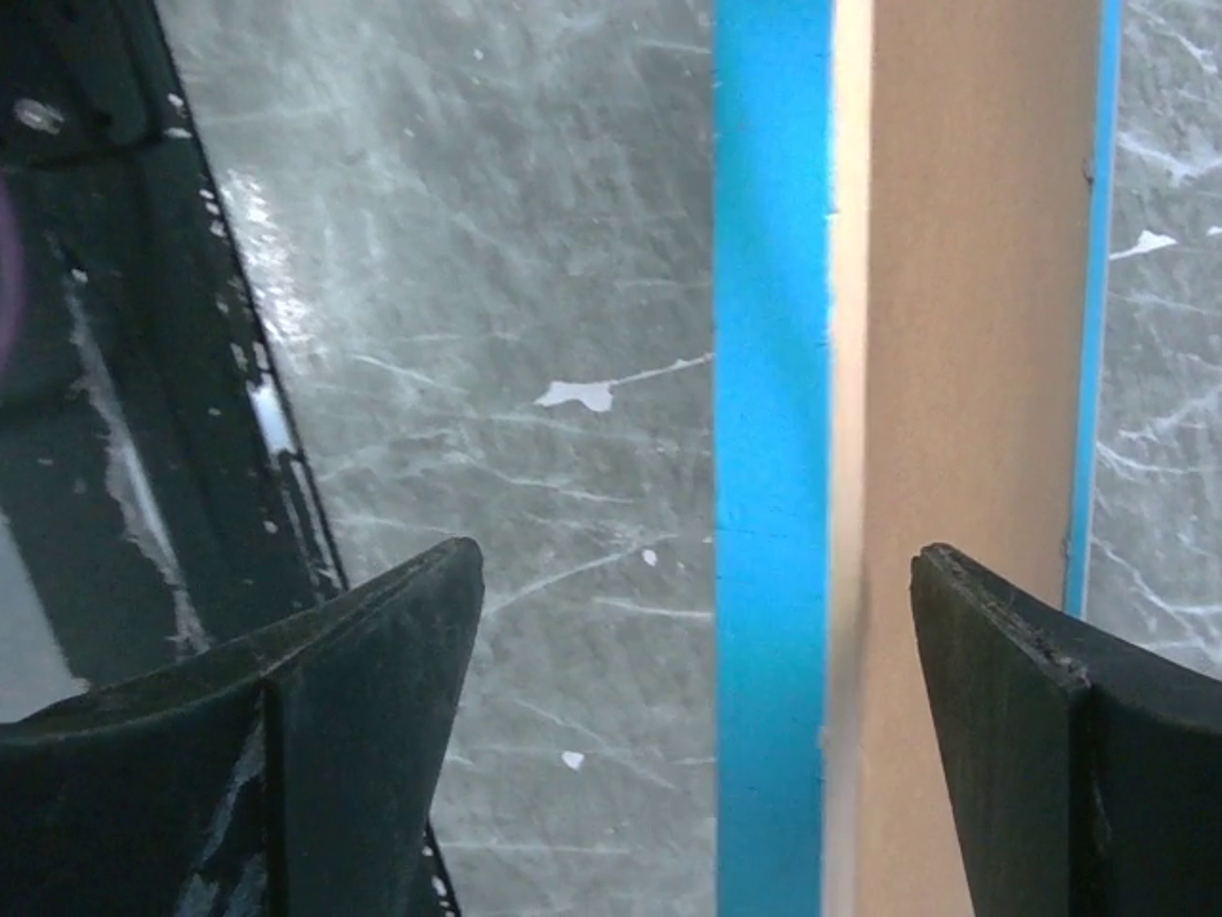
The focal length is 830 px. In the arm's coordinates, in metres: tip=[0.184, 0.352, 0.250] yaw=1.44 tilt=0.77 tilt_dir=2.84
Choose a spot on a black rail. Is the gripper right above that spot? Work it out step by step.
Black rail: at (79, 115)
Going straight down, the gripper lands at: (697, 558)
Error right in the picture ≈ -0.218 m
Error up in the picture ≈ 0.133 m
Picture right, in the arm's axes = (cos(yaw), sin(yaw)) = (cos(1.44), sin(1.44)) = (0.130, 0.991)
Picture up, in the arm's axes = (-sin(yaw), cos(yaw)) = (-0.991, 0.130)
Move = error right × picture right + error up × picture up = -0.218 × (0.130, 0.991) + 0.133 × (-0.991, 0.130) = (-0.160, -0.199) m
New position = tip + move = (0.184, 0.352) + (-0.160, -0.199) = (0.024, 0.153) m
Distance to move = √((-0.160)² + (-0.199)²) = 0.255 m
Lined up (within 0.02 m)? 0.255 ≥ 0.02, so no
